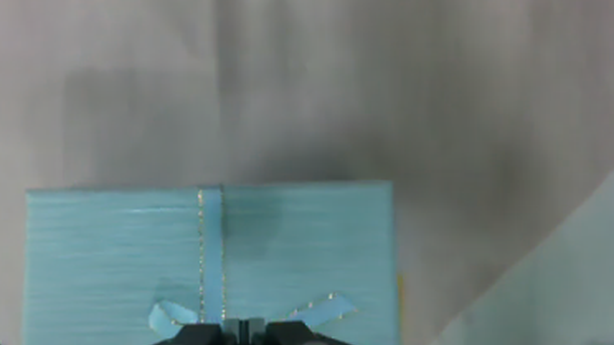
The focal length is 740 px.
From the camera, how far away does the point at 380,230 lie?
0.314 m

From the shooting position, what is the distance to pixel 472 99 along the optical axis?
0.390 meters

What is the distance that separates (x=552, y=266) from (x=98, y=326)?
238 millimetres

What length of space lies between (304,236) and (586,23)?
0.197 metres

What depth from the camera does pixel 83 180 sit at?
36.8 centimetres

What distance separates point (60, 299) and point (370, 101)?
180 millimetres

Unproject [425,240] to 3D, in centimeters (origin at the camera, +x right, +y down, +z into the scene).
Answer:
(6.1, 3.5, 39.4)

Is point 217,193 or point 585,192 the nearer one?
point 217,193

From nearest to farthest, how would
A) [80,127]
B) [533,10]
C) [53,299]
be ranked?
[53,299] < [80,127] < [533,10]

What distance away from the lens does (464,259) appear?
0.398m

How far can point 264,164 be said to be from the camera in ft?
1.243

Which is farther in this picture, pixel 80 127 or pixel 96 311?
pixel 80 127

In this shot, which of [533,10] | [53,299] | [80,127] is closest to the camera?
[53,299]

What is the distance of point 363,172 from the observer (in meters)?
0.386

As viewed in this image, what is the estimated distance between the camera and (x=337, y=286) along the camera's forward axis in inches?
12.21

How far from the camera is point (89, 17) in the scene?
359 millimetres

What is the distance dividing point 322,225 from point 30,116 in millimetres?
159

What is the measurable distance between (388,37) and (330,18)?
31 millimetres

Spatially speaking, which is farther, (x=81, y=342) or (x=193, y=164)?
(x=193, y=164)

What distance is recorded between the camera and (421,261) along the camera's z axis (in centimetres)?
39.5

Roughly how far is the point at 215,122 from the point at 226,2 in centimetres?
6.1

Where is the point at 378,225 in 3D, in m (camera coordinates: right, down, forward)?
(0.030, 0.022, 0.315)

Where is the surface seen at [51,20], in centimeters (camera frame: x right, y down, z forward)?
(-12.5, -7.5, 35.6)
